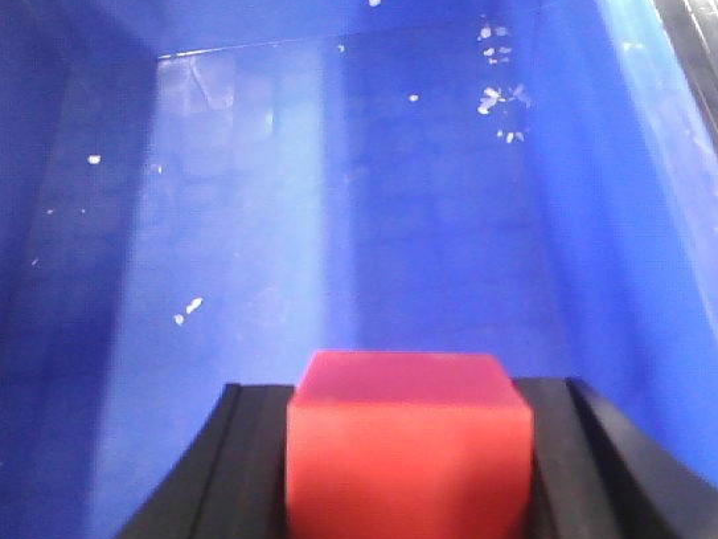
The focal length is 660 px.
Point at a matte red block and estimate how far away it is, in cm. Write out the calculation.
Location: (409, 445)
Edge pixels: (287, 470), (530, 470)
Size in pixels = 530 - 287 = 243 px
Actual size ~ 3.3 cm
Depth = focal length * actual size / size in pixels = 660 * 3.3 / 243 = 9.0 cm
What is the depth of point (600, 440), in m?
0.09
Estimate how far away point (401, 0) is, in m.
0.47
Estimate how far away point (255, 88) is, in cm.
46.1
